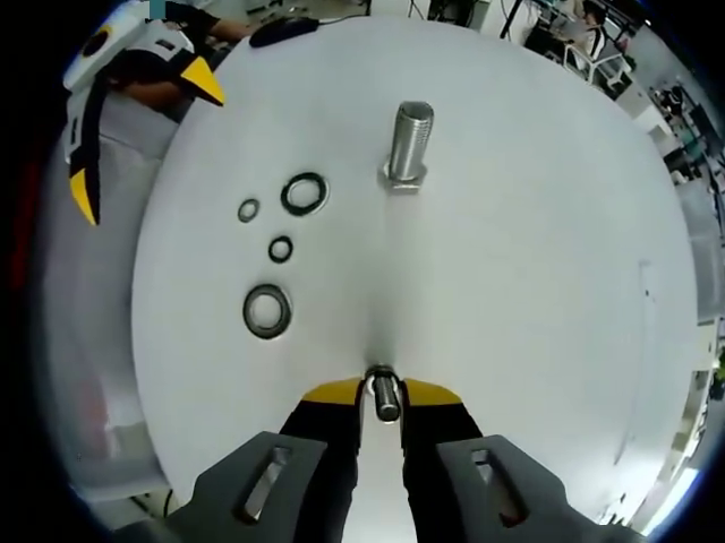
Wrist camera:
Relative to the camera, the point at (188, 319) sits at a depth of 5.6 in.
The point at (256, 282) is at a depth of 5.8 in.
Comparing how far the point at (322, 373) and the point at (221, 175) are from the camera, the farther is the point at (221, 175).
The image puts the point at (201, 123) at a depth of 7.0 in.
The actual distance between the point at (201, 123) and the point at (221, 175) is close to 4.2 in.
Along the camera's viewing axis, the point at (296, 209) is 6.1 in out.
From where the picture was taken, the point at (222, 423) is about 5.1 in away.
Taking depth into account, the point at (296, 209) and the point at (222, 423) are 6.7 in apart.
